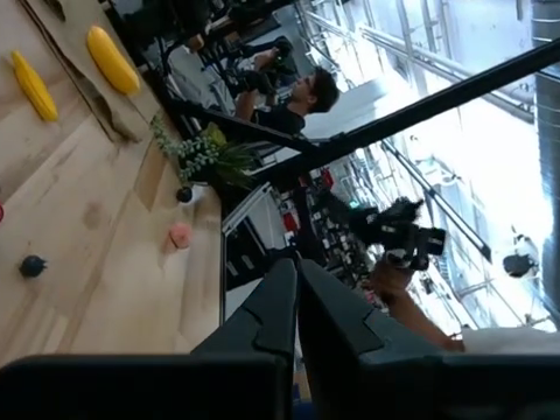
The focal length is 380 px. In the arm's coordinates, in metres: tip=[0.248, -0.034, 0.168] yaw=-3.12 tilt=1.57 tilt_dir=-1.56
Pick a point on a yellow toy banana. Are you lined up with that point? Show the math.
Yellow toy banana: pixel (29, 81)
Going straight down, the gripper lands: left of the image
Error right in the image ≈ -0.139 m, after correcting for the viewing angle (in raw pixels, the point is right of the landing spot)
Error up in the image ≈ 0.258 m
Image right, in the arm's axes = (cos(yaw), sin(yaw)) = (cos(-3.12), sin(-3.12)) = (-1.000, -0.022)
Image up, in the arm's axes = (-sin(yaw), cos(yaw)) = (0.022, -1.000)
Move = error right · image right + error up · image up = -0.139 · (-1.000, -0.022) + 0.258 · (0.022, -1.000) = (0.145, -0.255) m
Target = tip + move = (0.248, -0.034) + (0.145, -0.255) = (0.393, -0.289) m
Distance to move = √(0.145² + (-0.255)²) = 0.293 m
Lined up (within 0.02 m)? 0.293 ≥ 0.02, so no
